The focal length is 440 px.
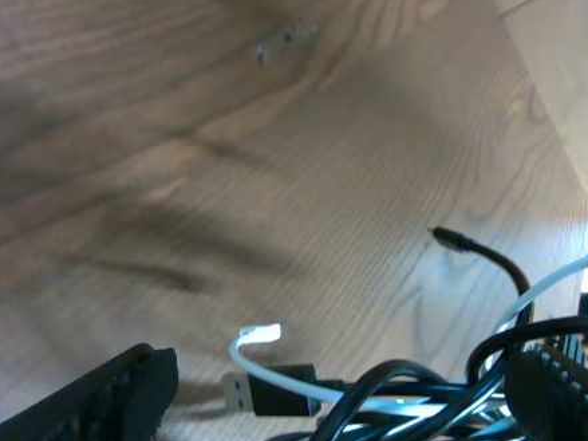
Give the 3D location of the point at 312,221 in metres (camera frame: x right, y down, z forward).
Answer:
(0.014, 0.001, 0.299)

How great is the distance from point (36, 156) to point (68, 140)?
0.016 m

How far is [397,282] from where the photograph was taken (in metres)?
0.340

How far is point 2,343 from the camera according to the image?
0.596 ft

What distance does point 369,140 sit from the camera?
14.24 inches

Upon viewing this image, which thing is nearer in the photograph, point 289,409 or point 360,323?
point 289,409

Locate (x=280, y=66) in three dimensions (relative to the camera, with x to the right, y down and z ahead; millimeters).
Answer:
(-9, -111, 315)

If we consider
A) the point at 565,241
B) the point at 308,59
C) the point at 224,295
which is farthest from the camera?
the point at 565,241

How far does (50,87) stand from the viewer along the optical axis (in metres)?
0.215

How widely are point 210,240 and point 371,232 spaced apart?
0.138 metres

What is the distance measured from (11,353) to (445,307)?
31.1 cm

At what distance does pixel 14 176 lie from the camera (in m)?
0.198

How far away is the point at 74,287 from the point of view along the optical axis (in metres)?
0.201

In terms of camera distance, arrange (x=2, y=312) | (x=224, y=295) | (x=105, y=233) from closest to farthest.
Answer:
(x=2, y=312) → (x=105, y=233) → (x=224, y=295)

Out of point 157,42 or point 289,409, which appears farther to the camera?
point 157,42

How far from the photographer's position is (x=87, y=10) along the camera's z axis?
235mm

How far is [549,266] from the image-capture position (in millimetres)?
552

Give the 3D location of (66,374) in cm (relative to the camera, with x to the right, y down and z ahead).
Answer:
(-9.3, 6.4, 19.2)

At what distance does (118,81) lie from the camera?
23.7 cm

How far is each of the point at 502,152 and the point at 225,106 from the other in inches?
16.20

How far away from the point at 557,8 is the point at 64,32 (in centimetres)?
68.4

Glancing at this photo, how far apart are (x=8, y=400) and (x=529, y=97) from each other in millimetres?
738
